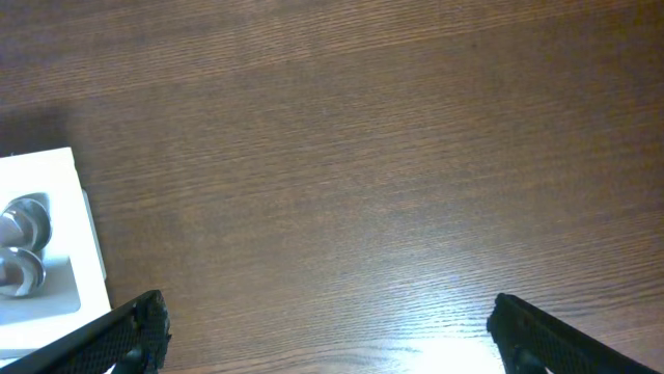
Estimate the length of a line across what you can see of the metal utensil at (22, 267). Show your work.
Physical span ≈ 3.5 cm
Opposite edges: (22, 249), (22, 295)
Apparent span = 295 - 249 = 46 px
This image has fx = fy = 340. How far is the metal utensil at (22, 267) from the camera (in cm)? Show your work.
Distance = focal length · physical span / apparent span = 340 · 3.5 / 46 = 25.9 cm
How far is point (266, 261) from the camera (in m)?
0.293
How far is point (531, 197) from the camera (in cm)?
30.1
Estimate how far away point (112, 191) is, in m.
0.285
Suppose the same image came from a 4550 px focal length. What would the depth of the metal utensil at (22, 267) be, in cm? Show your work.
Distance = focal length · physical span / apparent span = 4550 · 3.5 / 46 = 346.2 cm
